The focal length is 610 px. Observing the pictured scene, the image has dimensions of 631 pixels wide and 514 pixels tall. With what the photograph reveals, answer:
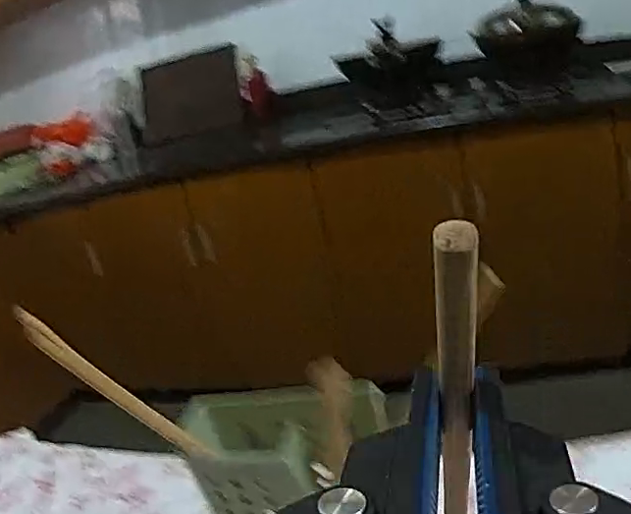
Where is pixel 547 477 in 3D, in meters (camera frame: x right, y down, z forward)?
(0.034, 0.034, 0.084)

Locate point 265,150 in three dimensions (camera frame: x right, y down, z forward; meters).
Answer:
(-0.135, -0.273, 1.568)

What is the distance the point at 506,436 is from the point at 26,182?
8.047ft

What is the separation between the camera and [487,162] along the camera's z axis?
54.93 inches

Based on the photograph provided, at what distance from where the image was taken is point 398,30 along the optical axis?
1.868m

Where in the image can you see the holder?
(273, 449)

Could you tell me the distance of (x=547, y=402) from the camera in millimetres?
1475

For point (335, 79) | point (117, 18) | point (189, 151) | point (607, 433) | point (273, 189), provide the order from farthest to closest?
point (117, 18)
point (335, 79)
point (189, 151)
point (273, 189)
point (607, 433)

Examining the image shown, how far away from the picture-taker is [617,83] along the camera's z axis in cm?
138.1

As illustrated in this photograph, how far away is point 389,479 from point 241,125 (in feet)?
6.642

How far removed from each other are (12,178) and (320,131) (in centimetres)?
136.4

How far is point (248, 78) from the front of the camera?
2.036 metres

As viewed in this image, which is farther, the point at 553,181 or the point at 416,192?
the point at 416,192

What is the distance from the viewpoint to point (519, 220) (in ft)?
4.672

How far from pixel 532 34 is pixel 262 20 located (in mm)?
978

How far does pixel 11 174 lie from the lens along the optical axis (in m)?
2.186

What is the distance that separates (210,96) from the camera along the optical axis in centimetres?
209.2

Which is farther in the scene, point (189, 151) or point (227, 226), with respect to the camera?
point (189, 151)
